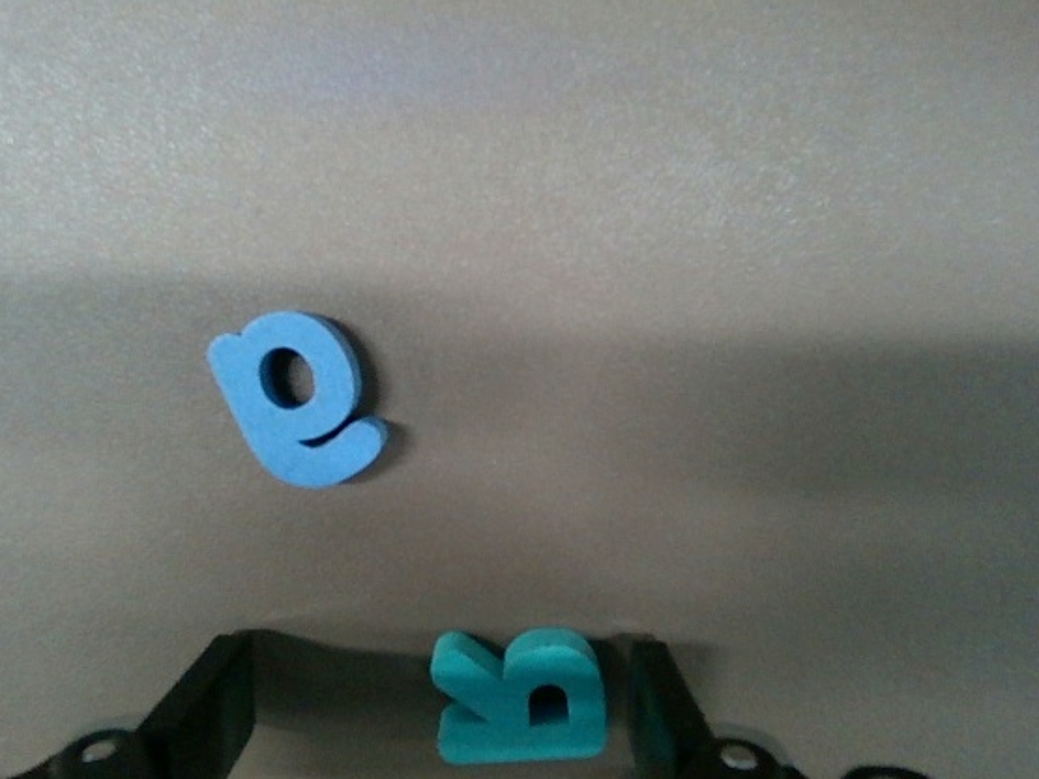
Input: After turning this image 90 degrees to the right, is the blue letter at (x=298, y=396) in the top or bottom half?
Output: Top.
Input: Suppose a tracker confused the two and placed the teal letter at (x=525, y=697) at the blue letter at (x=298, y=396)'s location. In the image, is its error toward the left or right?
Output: Left.
